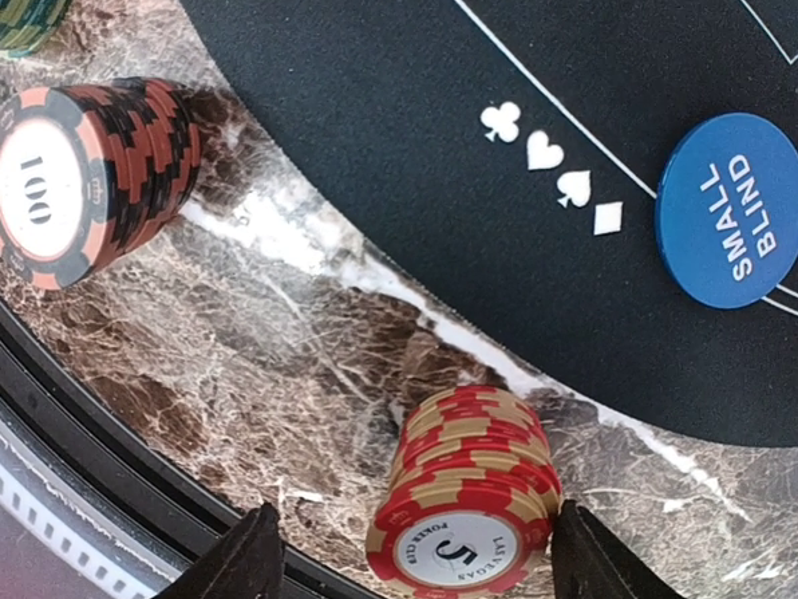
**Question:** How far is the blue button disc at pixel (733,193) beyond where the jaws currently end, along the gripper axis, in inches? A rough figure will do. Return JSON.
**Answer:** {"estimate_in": 1}

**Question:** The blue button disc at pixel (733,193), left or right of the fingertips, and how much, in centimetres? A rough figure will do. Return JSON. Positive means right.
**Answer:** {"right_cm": 7}

